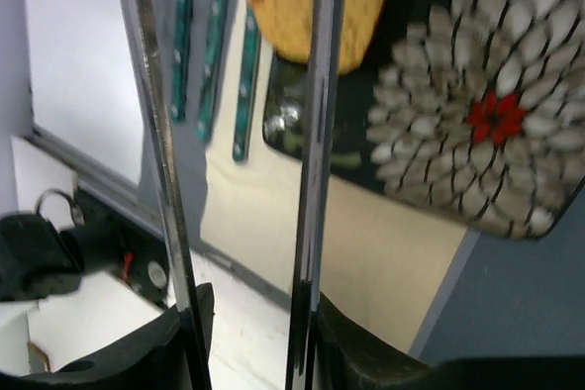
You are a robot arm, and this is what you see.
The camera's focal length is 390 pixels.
Is the bread at (x=284, y=20) positioned on the left of my jaws? (yes/no)
no
Is the dark patterned plate at (x=460, y=111) to the right of the tool center point of the end effector? (yes/no)
yes
Relative to the photo, should the bread at (x=284, y=20) be pushed down or up so it arrives at the dark patterned plate at (x=460, y=111)?
down
Quick check: if the gripper pushes 10cm straight ahead, do the fingertips stop short of the bread at (x=284, y=20)? (yes/no)
yes
